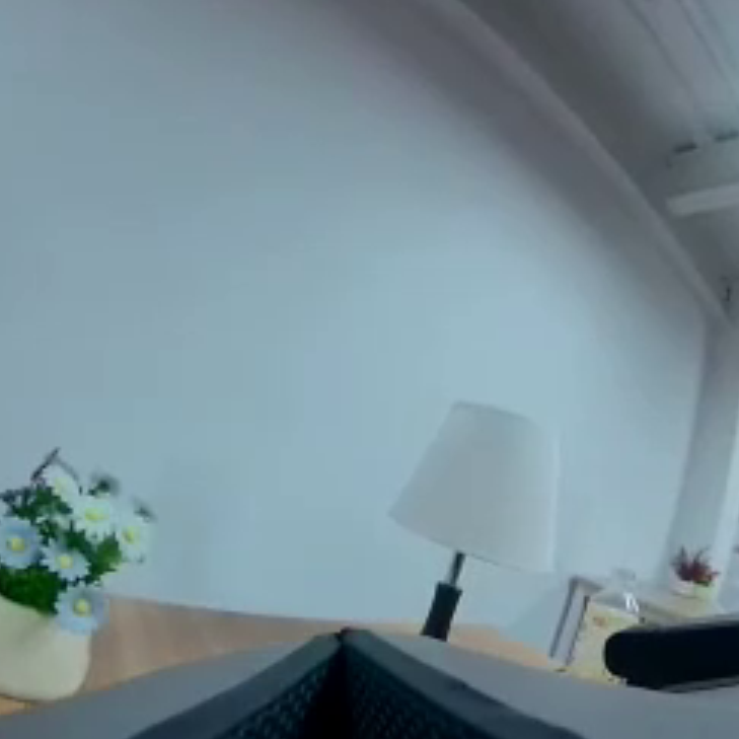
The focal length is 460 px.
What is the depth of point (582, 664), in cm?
34.9
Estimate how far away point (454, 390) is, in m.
1.215
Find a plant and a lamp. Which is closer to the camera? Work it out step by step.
Plant: at (65, 530), depth ≈ 23.2 cm
Lamp: at (478, 494), depth ≈ 40.5 cm
Compare the depths: 23.2 < 40.5
Closer to the camera: plant
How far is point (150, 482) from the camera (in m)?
0.864
